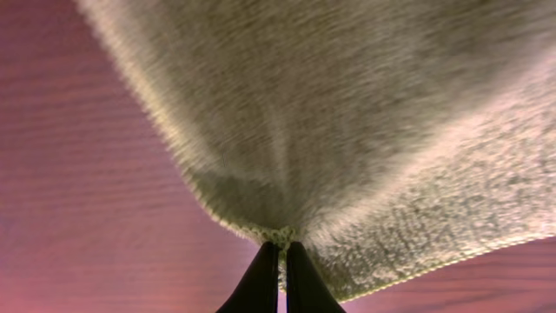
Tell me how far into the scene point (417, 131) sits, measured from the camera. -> Approx. 8.0 cm.
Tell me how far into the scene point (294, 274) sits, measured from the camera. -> Approx. 7.0 cm.
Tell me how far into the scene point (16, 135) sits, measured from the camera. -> Approx. 8.6 cm.
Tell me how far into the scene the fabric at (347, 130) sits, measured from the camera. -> Approx. 8.0 cm.
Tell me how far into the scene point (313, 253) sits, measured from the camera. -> Approx. 10.4 cm.
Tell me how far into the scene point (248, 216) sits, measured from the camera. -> Approx. 9.8 cm.
